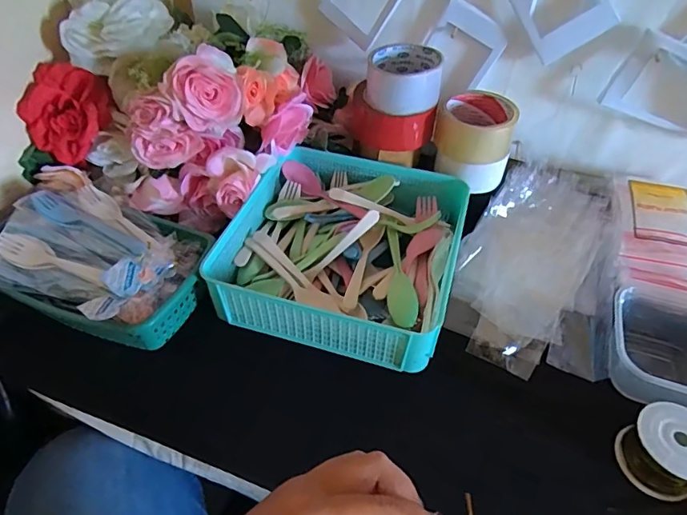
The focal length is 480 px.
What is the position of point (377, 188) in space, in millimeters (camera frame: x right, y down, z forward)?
(43, -87, 608)

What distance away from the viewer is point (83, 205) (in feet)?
1.853

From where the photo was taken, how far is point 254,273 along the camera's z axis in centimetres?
55.9

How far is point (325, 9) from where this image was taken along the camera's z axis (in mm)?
639

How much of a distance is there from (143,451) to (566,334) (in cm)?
47.0

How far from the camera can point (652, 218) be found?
58.2 cm

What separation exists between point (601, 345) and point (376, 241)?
26.5cm

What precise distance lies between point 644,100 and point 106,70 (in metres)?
0.639

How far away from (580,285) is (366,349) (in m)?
0.275

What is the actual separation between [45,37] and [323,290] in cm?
43.9

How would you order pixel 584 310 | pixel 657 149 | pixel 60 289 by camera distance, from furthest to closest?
pixel 657 149 > pixel 584 310 > pixel 60 289

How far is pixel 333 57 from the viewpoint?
75.1 centimetres

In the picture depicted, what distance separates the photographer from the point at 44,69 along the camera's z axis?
56.0 centimetres

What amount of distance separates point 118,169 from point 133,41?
0.499 ft

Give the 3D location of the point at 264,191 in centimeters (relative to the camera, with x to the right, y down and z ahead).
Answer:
(-9.8, -8.2, 60.1)

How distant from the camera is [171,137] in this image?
54.1 centimetres

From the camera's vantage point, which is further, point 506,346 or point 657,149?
point 657,149

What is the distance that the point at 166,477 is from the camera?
1.658 feet

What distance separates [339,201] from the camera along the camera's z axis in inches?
23.71

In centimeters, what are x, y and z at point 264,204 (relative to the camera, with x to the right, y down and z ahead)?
(-9.8, -6.6, 60.1)

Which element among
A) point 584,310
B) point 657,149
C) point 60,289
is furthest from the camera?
point 657,149

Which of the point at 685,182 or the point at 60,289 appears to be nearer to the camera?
the point at 60,289
